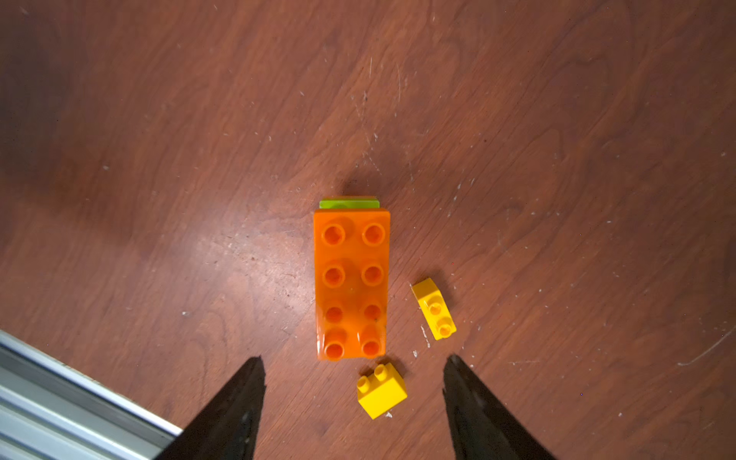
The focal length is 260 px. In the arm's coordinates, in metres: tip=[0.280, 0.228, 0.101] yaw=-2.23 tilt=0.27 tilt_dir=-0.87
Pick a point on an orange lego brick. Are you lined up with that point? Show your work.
Orange lego brick: pixel (351, 232)
Where the gripper would land: (354, 333)
Offset right in the picture ≈ -0.002 m
Offset up in the picture ≈ 0.043 m
Picture right, in the arm's axes = (cos(yaw), sin(yaw)) = (cos(-2.23), sin(-2.23)) = (-0.612, -0.790)
Picture up, in the arm's axes = (-sin(yaw), cos(yaw)) = (0.790, -0.612)
Move = offset right × picture right + offset up × picture up = -0.002 × (-0.612, -0.790) + 0.043 × (0.790, -0.612) = (0.035, -0.025) m
Goal = tip + move = (0.280, 0.228) + (0.035, -0.025) = (0.315, 0.203) m
Distance to move = √(0.035² + (-0.025)²) = 0.043 m
Lined up (within 0.02 m)? 0.043 ≥ 0.02, so no
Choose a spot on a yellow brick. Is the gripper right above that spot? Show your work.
Yellow brick: pixel (433, 305)
Where the gripper would land: (354, 333)
Offset right in the picture ≈ 0.055 m
Offset up in the picture ≈ -0.014 m (measured parallel to the ground, though from here the point appears above the landing spot)
Picture right, in the arm's axes = (cos(yaw), sin(yaw)) = (cos(-2.23), sin(-2.23)) = (-0.612, -0.790)
Picture up, in the arm's axes = (-sin(yaw), cos(yaw)) = (0.790, -0.612)
Move = offset right × picture right + offset up × picture up = 0.055 × (-0.612, -0.790) + (-0.014) × (0.790, -0.612) = (-0.045, -0.035) m
Goal = tip + move = (0.280, 0.228) + (-0.045, -0.035) = (0.235, 0.193) m
Distance to move = √((-0.045)² + (-0.035)²) = 0.057 m
Lined up (within 0.02 m)? 0.057 ≥ 0.02, so no
